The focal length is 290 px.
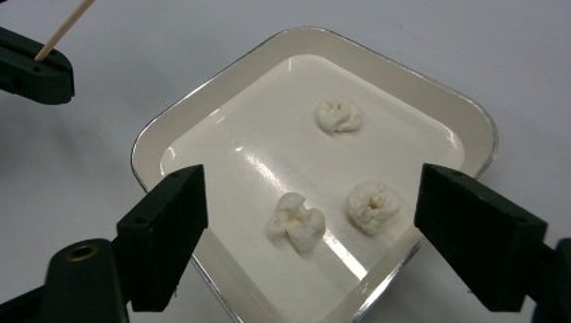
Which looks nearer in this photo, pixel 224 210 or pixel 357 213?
pixel 357 213

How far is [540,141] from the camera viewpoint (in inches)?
5.88

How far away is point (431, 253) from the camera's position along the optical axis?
13.0cm

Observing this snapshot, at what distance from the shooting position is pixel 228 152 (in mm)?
174

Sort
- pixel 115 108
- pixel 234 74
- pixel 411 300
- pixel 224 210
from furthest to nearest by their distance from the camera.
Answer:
pixel 115 108 → pixel 234 74 → pixel 224 210 → pixel 411 300

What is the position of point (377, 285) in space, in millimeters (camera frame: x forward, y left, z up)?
(109, -35, -47)

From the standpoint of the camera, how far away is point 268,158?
0.167 meters

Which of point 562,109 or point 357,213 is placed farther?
point 562,109

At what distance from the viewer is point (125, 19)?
284 mm

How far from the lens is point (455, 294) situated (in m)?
0.120

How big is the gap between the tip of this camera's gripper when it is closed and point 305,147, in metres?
0.057

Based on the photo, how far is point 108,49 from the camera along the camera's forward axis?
0.260m

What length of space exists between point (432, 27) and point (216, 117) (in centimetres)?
16.6

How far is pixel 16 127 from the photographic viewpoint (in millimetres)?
221

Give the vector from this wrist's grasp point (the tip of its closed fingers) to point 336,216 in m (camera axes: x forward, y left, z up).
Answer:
(0.030, -0.016, -0.020)

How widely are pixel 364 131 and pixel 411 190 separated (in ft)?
0.140

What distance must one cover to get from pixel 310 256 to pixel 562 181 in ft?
0.408

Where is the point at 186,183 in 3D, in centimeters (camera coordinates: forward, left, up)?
(8.2, 2.8, -0.6)

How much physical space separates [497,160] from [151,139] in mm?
190

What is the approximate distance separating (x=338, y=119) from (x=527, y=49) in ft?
0.440

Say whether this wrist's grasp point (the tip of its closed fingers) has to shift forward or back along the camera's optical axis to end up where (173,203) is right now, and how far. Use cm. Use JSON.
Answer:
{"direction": "back", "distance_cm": 4.0}

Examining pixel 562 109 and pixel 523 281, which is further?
pixel 562 109

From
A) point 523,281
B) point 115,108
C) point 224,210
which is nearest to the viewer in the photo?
point 523,281

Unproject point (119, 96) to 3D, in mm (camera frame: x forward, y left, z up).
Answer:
(222, 126, 49)

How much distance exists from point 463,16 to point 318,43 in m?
0.109

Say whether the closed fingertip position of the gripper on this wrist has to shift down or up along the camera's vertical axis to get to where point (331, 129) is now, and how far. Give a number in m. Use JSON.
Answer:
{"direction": "up", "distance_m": 0.024}

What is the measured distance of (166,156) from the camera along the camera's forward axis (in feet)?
0.589
